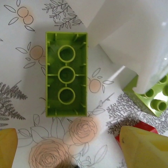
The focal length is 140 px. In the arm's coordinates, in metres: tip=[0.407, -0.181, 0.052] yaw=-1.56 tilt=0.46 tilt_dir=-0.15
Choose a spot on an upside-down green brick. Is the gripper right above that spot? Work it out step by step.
Upside-down green brick: at (66, 74)
Going straight down, the gripper lands at: (65, 121)
Error right in the image ≈ 0.001 m
Error up in the image ≈ 0.043 m
Image right, in the arm's axes = (cos(yaw), sin(yaw)) = (cos(-1.56), sin(-1.56)) = (0.011, -1.000)
Image up, in the arm's axes = (-sin(yaw), cos(yaw)) = (1.000, 0.011)
Move = error right * image right + error up * image up = 0.001 * (0.011, -1.000) + 0.043 * (1.000, 0.011) = (0.043, -0.001) m
New position = tip + move = (0.407, -0.181) + (0.043, -0.001) = (0.450, -0.182) m
Distance to move = sqrt(0.043^2 + (-0.001)^2) = 0.043 m
Lined up (within 0.02 m)? 0.043 >= 0.02, so no
